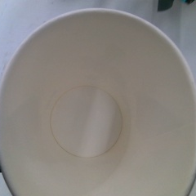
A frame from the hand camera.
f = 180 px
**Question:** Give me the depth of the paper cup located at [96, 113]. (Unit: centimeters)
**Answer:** Approx. 12.8 cm

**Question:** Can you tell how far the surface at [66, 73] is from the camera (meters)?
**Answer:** Approx. 0.110 m

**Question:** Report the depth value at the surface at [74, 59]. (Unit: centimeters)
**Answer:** Approx. 10.2 cm

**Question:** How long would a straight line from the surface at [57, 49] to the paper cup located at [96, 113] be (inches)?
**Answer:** Approx. 2.2 in

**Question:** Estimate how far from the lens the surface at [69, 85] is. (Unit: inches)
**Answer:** Approx. 4.9 in

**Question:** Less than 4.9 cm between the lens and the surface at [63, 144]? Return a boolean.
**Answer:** False

